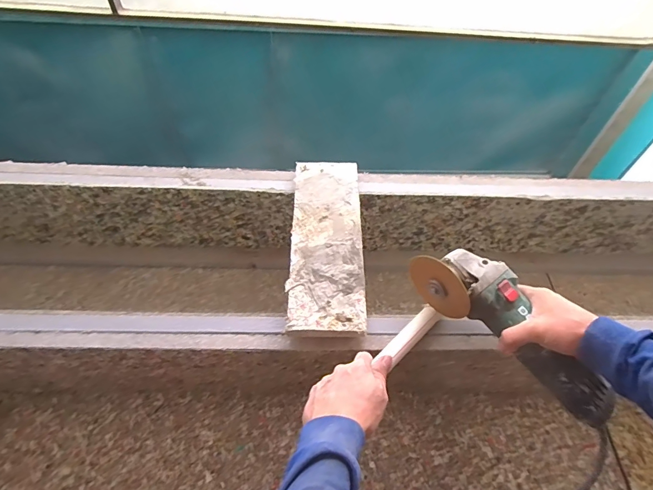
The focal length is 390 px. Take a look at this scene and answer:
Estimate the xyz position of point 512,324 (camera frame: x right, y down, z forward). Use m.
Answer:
(0.231, 0.099, 0.481)

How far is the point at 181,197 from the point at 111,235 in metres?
0.206

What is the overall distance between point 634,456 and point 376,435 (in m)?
0.441

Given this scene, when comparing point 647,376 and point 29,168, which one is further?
point 29,168

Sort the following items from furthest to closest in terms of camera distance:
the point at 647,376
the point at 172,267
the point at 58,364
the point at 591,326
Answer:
1. the point at 172,267
2. the point at 58,364
3. the point at 591,326
4. the point at 647,376

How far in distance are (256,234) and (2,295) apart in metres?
0.524

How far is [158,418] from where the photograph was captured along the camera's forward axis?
66.7 cm

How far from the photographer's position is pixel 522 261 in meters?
0.822

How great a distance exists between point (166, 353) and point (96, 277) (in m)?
0.383

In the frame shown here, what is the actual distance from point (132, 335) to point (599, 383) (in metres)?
0.591

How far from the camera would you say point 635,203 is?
28.79 inches

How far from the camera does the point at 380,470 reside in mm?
633

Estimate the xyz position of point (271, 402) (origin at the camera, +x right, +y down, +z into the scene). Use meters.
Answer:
(-0.097, 0.276, 0.691)

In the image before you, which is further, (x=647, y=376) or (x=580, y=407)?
(x=580, y=407)

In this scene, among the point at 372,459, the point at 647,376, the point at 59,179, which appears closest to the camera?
the point at 647,376

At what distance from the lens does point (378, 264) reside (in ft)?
2.761

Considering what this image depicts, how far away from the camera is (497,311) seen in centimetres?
48.8

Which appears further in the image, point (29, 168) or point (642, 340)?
point (29, 168)

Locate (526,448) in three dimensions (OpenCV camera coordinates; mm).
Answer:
(338, 345, 658)

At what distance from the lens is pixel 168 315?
1.850 feet

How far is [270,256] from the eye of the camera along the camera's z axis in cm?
85.1

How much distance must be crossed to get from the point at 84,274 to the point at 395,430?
69.0 centimetres

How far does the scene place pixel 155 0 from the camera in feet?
5.604
